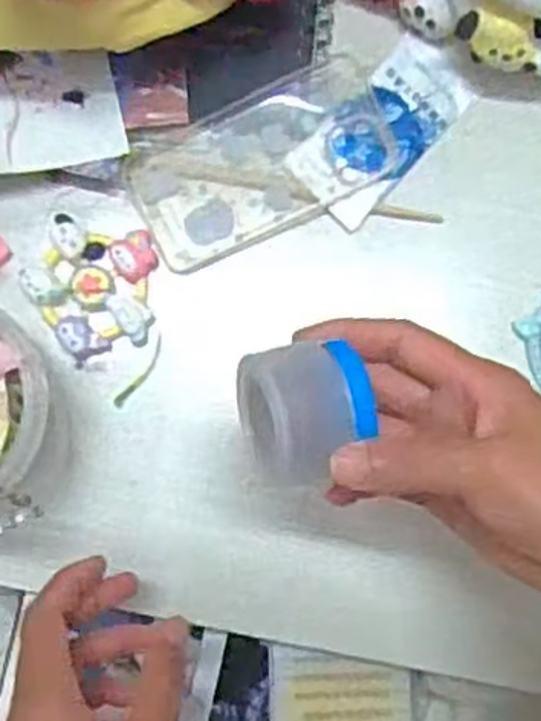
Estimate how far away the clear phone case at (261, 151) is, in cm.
56.4
